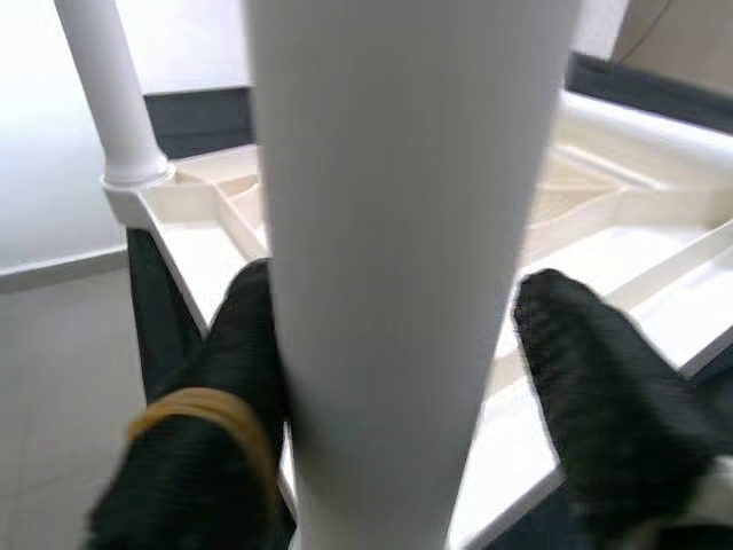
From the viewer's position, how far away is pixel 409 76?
0.052 metres

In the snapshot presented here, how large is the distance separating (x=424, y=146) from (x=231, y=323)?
0.038m

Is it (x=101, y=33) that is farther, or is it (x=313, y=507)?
(x=101, y=33)

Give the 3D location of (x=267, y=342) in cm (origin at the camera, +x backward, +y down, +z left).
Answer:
(-6.9, 1.1, 1.4)

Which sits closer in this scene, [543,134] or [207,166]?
[543,134]

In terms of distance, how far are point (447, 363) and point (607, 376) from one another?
0.89 inches

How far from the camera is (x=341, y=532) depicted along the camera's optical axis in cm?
8.3

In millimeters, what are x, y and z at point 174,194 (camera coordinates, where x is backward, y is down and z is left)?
(-346, -52, 142)

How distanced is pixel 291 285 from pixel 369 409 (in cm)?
2.0

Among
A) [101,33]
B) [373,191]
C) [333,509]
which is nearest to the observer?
[373,191]

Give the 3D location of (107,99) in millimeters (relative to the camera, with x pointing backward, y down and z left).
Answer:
(-319, -113, 177)

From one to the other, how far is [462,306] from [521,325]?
0.031m

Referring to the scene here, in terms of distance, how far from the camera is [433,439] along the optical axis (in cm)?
7.0

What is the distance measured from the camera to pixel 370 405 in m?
0.064

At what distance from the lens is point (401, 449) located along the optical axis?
2.72 inches

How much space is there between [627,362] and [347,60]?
5.4 cm

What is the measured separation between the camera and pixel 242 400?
5.9 centimetres

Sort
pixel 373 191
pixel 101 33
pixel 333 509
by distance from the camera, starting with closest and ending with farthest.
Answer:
1. pixel 373 191
2. pixel 333 509
3. pixel 101 33

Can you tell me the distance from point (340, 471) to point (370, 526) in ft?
0.051

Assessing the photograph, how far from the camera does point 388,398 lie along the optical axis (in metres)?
0.063

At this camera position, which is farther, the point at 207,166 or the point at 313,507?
the point at 207,166

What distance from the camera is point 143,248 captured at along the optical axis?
1.167ft

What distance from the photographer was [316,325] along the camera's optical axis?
60 mm
